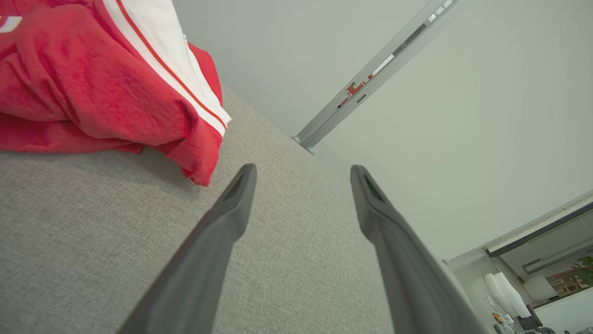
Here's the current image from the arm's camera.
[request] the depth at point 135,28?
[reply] 17.7 centimetres
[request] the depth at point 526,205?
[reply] 88.2 centimetres
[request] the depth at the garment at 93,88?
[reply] 14.1 centimetres
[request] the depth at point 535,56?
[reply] 59.7 centimetres
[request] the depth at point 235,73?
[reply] 67.5 centimetres
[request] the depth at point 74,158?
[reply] 16.8 centimetres
